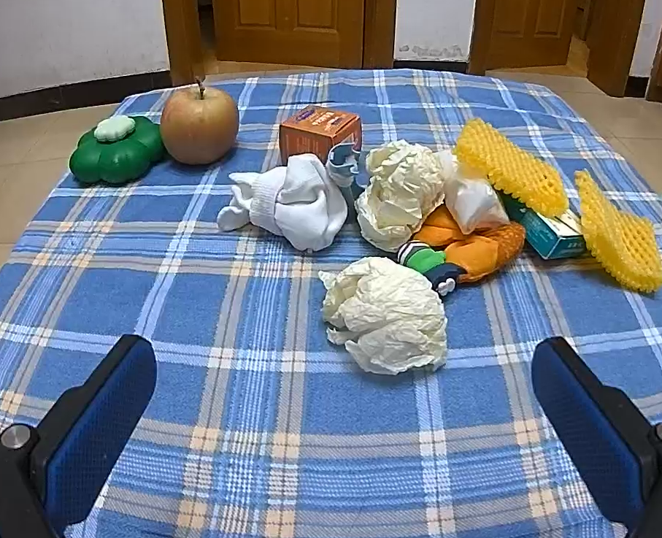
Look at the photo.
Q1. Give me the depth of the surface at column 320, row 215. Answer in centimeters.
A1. 27.0 cm

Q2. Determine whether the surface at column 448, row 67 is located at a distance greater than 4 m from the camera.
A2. nope

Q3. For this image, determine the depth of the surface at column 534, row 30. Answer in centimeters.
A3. 203.4 cm

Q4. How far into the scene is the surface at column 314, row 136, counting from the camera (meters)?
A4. 0.320 m

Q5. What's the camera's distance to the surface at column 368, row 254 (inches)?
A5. 11.2 in

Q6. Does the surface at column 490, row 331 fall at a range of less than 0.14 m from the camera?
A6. nope

